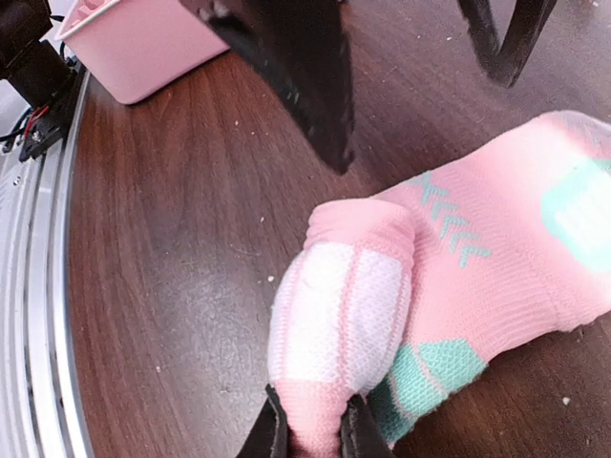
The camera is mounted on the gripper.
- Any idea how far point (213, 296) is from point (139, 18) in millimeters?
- 181 mm
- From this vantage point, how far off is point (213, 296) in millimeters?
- 131 mm
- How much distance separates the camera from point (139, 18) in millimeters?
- 160 mm
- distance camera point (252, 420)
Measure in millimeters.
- 105 mm
